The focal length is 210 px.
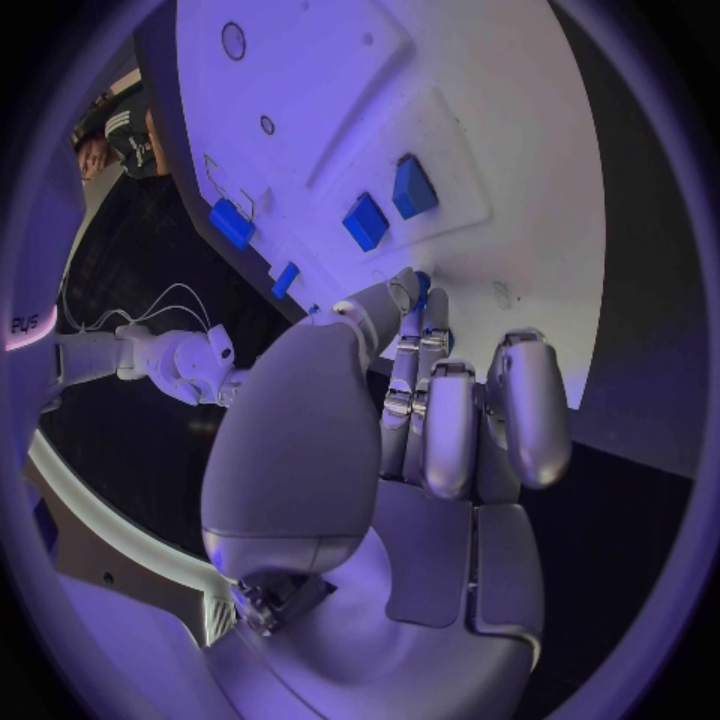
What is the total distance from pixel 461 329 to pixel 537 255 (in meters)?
0.091

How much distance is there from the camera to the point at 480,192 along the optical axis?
0.071m

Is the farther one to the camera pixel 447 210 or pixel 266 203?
pixel 266 203

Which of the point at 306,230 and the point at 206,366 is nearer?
the point at 306,230

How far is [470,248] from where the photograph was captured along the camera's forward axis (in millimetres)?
99

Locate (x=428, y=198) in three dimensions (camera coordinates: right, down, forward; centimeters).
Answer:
(2.9, -5.9, 8.0)

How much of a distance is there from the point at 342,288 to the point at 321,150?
14.0 centimetres

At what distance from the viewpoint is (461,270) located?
11.6 cm

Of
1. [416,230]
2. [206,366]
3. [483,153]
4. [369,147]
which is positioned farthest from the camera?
[206,366]

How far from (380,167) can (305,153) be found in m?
0.053

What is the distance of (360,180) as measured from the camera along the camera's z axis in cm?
9.8

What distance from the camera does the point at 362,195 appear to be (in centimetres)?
10.4

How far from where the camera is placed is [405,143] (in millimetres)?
69

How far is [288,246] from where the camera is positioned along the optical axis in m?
0.212

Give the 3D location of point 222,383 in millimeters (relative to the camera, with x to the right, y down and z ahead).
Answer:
(-245, 31, 307)

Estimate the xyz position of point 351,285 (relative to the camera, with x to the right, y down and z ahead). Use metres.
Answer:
(-0.013, -0.065, 0.215)

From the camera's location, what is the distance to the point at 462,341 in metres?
0.177

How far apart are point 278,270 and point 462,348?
253mm

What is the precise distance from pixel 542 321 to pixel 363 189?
0.421 feet

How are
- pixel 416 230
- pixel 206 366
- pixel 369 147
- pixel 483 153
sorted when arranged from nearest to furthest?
pixel 483 153, pixel 369 147, pixel 416 230, pixel 206 366

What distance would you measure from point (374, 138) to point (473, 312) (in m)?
0.114

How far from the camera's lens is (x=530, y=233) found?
71mm

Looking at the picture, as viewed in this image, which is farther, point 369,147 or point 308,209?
point 308,209
